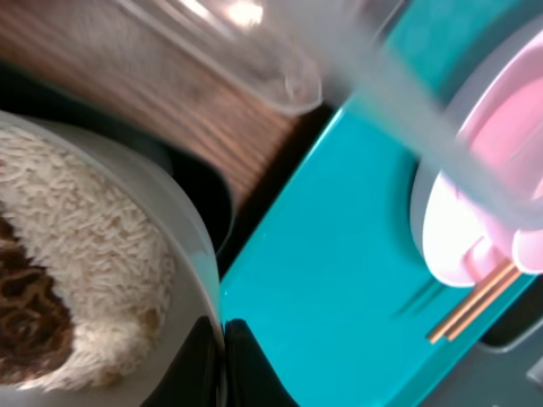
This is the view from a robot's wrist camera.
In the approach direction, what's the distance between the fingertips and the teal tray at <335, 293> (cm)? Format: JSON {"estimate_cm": 12}
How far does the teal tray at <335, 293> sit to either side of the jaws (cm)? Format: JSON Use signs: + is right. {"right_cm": 8}
